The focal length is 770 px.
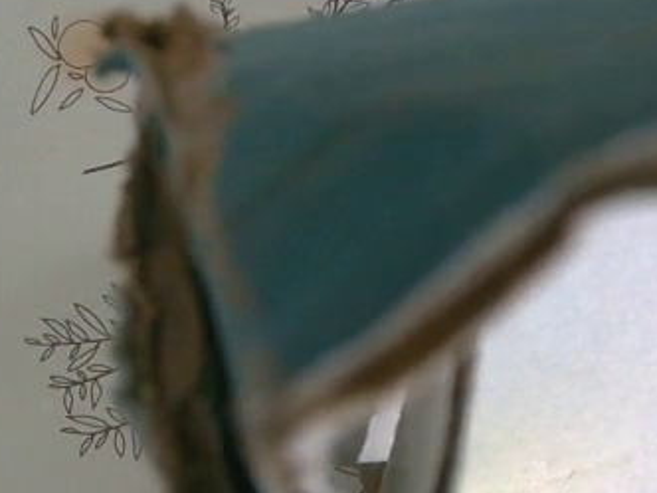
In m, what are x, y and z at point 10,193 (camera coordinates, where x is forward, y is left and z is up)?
(0.147, 0.060, 0.010)

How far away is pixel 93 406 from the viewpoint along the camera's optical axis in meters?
0.14

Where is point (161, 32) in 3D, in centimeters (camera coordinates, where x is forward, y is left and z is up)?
(15.1, 3.2, 4.1)

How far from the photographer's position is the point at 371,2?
0.500ft

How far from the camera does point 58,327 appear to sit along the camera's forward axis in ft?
0.47

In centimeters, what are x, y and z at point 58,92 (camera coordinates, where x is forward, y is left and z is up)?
(15.1, 5.2, 2.9)

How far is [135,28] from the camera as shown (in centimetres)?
15.2

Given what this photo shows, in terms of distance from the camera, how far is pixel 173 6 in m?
0.15

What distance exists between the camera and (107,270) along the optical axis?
14.4 cm

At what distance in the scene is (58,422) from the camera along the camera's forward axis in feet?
0.46

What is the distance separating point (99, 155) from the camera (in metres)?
0.15

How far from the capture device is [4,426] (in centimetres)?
13.9
